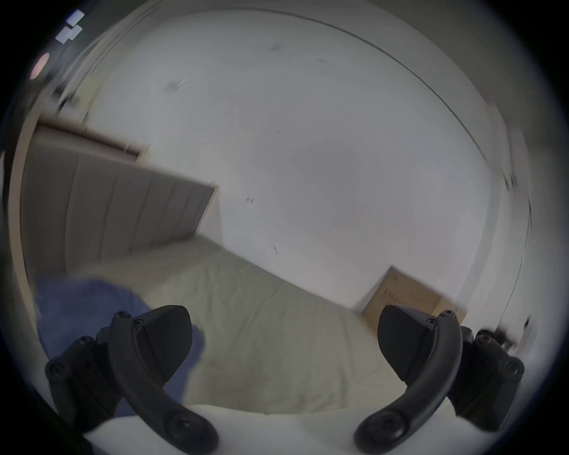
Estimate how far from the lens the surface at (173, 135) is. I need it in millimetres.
approximately 1115 mm
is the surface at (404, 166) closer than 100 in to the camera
yes
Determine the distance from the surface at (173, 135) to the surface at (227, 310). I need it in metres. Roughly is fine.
approximately 1.46 m
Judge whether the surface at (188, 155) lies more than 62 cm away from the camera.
yes
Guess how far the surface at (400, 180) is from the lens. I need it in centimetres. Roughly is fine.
approximately 112 cm
